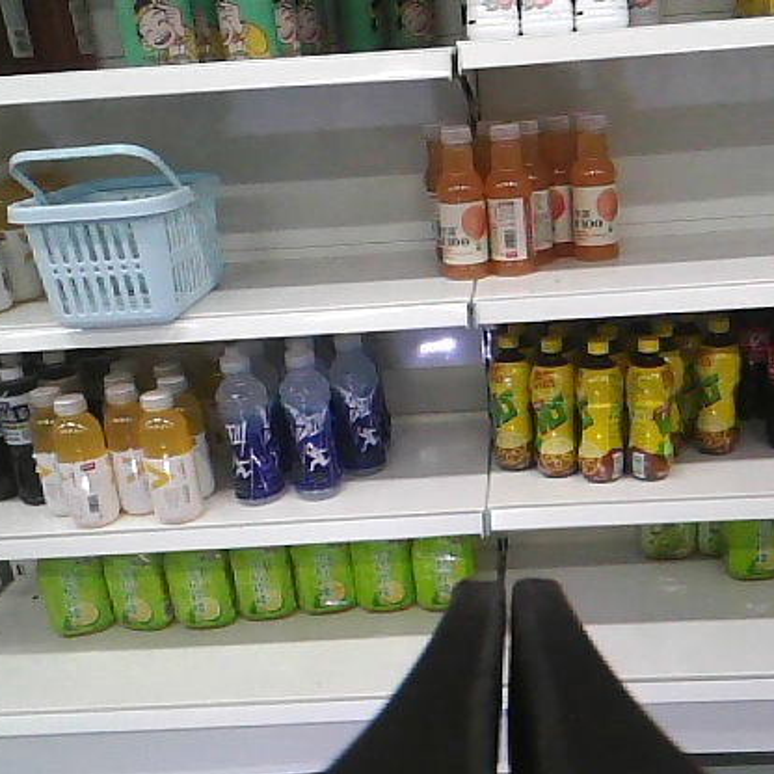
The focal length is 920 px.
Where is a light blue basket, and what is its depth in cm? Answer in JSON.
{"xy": [125, 250], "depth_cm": 103.9}
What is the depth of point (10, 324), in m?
1.26
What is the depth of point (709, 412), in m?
1.23
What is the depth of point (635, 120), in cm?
130.8
